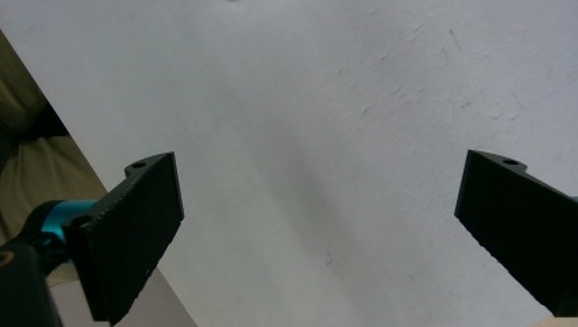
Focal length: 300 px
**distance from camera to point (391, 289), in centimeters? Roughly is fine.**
Estimated at 19cm.

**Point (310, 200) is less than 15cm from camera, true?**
No

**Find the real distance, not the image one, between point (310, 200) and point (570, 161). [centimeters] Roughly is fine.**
About 16cm, straight-line.

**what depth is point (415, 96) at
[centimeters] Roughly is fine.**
I'd estimate 18cm.

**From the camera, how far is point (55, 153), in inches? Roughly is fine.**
Roughly 14in.

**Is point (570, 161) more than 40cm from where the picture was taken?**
No

